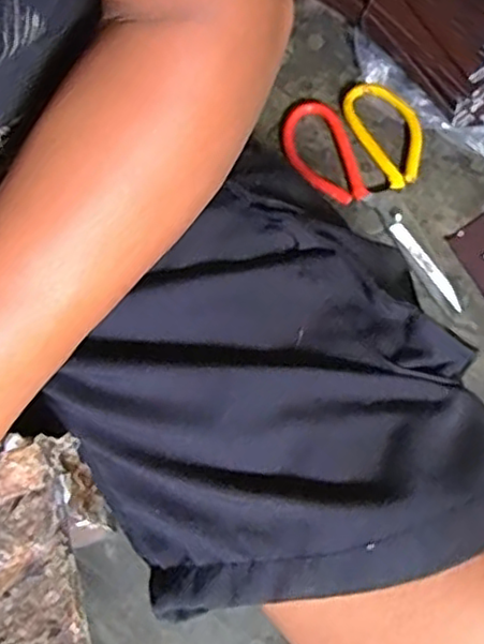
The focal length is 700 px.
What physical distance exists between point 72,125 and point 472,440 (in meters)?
0.213

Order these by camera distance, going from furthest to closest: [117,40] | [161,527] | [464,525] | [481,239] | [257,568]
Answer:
[481,239]
[161,527]
[257,568]
[464,525]
[117,40]

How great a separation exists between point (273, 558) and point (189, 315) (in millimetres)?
112

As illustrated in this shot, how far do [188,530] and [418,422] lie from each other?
11.9cm

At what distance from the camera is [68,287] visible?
25.7 centimetres

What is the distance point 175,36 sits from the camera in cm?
24.8

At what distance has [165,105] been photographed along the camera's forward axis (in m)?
0.256

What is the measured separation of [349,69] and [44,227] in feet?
1.346

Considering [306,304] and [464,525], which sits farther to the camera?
[306,304]

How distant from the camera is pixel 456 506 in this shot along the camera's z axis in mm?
293

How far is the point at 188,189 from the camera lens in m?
0.268

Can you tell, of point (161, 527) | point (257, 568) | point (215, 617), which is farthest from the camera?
point (215, 617)

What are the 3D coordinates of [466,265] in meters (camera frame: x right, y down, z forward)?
(0.164, -0.042, 0.517)

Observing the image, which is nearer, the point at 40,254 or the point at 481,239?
the point at 40,254

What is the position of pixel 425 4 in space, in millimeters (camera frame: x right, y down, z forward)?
(142, -244, 521)

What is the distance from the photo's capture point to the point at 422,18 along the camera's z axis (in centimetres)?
52.0

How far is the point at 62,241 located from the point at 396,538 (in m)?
0.174

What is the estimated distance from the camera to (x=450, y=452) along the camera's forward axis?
30.5 cm

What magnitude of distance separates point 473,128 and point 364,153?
88mm

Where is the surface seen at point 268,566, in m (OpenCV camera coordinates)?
(0.011, 0.105, 0.316)

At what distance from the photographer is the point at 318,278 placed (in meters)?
0.336

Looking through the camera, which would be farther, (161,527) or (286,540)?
(161,527)

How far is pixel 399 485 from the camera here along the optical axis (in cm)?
29.6
